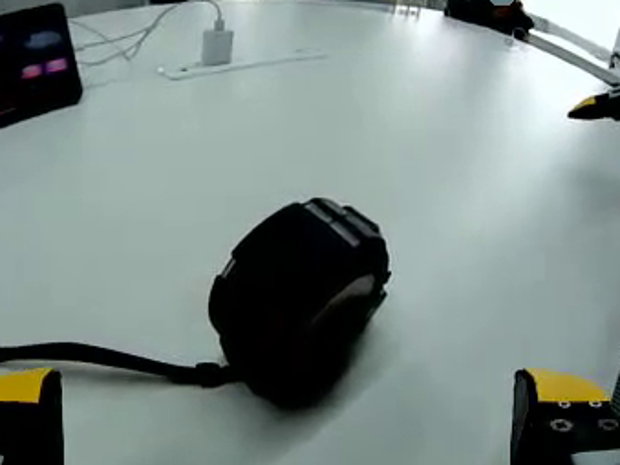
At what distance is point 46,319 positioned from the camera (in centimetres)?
19.1

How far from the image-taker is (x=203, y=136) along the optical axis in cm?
37.2

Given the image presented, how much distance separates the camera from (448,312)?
0.25 meters

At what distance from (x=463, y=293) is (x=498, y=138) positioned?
0.33 metres

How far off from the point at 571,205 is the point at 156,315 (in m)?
0.44

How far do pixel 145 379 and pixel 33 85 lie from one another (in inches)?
15.25

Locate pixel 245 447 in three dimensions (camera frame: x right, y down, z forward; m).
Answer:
(-0.030, 0.105, 0.165)

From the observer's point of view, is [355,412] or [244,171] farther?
[244,171]

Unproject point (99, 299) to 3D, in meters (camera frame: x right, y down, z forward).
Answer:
(-0.128, 0.044, 0.211)

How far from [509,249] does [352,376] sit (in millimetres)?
192

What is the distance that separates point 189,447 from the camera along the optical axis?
0.16m

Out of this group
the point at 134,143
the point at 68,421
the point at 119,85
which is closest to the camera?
the point at 68,421

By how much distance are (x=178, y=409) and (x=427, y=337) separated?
0.15 meters

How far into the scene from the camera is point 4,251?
0.712 feet

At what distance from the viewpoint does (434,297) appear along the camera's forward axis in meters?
0.26

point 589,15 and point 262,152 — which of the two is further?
point 589,15

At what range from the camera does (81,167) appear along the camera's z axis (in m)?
0.30

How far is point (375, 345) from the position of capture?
8.86 inches

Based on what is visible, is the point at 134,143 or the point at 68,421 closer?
the point at 68,421

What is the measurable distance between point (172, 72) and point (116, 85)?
0.280ft

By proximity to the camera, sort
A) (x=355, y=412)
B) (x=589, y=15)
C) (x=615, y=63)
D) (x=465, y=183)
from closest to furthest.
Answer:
(x=355, y=412)
(x=465, y=183)
(x=615, y=63)
(x=589, y=15)

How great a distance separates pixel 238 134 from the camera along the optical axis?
0.38 metres

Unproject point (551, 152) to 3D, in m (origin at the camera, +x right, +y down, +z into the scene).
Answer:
(0.371, -0.113, 0.499)
